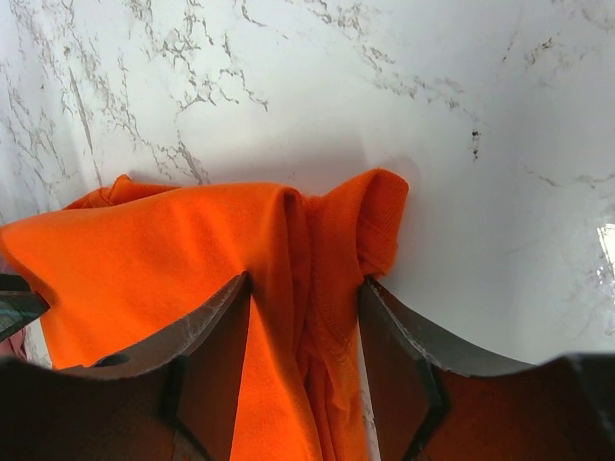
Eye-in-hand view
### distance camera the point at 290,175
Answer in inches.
6.4 in, roughly.

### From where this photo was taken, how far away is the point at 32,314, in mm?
Maybe 212 mm.

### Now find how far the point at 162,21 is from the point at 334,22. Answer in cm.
9.5 cm or so.

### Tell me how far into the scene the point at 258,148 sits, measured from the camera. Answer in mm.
I'd say 170 mm.

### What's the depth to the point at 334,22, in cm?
14.4 cm or so.

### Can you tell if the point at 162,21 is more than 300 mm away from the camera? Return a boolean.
false

